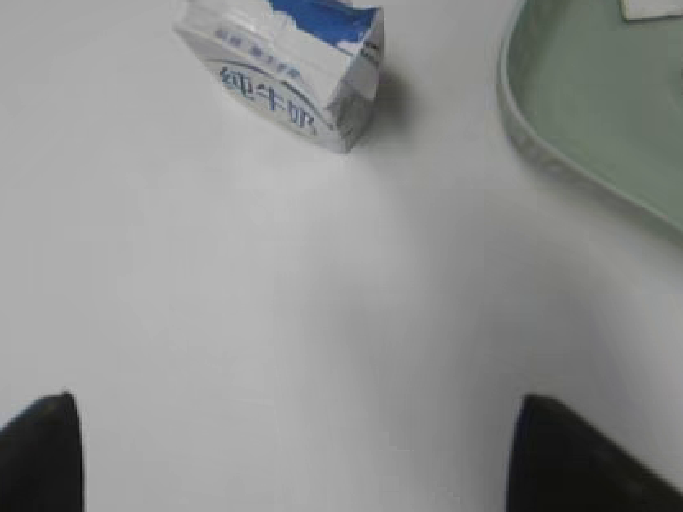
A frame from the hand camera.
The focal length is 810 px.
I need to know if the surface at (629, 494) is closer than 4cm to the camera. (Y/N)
N
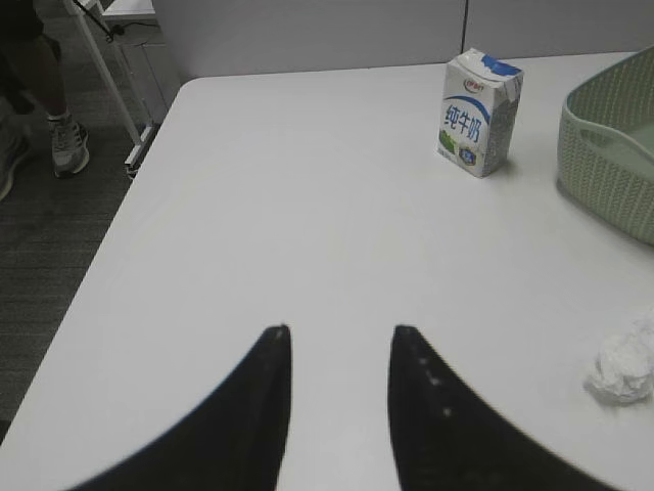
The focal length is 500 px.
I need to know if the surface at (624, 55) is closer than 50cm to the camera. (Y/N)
N
